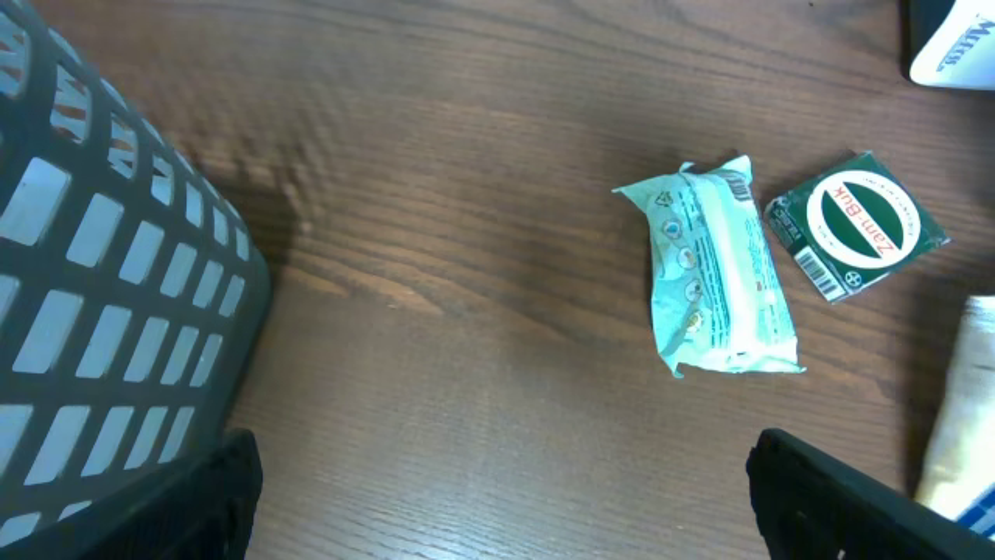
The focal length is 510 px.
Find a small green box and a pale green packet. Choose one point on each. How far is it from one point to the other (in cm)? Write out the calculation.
Small green box: pixel (851, 224), depth ~ 26.6 cm
Pale green packet: pixel (723, 329), depth ~ 24.7 cm
Gap in the image plane ~ 9.3 cm
Depth gap = 26.6 - 24.7 = 1.9 cm
Distance = sqrt(gap in the image plane**2 + depth gap**2) = sqrt(9.3**2 + 1.9**2) = 9.5 cm
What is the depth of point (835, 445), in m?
0.260
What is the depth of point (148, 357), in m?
0.203
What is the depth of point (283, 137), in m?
0.346
